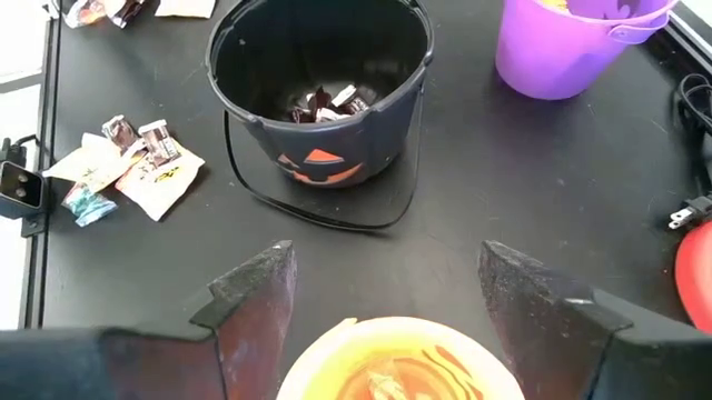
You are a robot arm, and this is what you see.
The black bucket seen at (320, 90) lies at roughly 40.1 cm from the camera.
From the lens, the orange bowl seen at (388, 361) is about 29.0 cm away.
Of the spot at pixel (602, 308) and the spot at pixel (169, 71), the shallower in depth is the spot at pixel (602, 308).
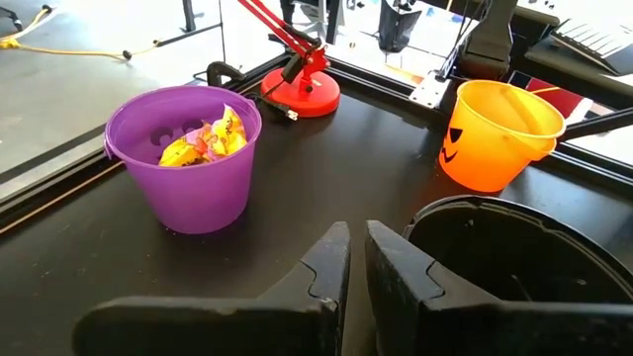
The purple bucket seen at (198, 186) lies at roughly 29.9 cm from the camera.
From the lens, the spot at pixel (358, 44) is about 304.1 cm away.
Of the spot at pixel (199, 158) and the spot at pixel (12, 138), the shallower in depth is the spot at pixel (199, 158).
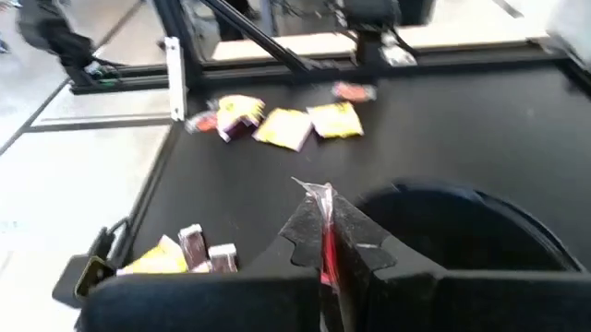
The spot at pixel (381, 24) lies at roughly 53.4 cm from the camera.
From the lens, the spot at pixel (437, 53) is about 61.2 cm away.
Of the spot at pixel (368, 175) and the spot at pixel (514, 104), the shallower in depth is the spot at pixel (368, 175).
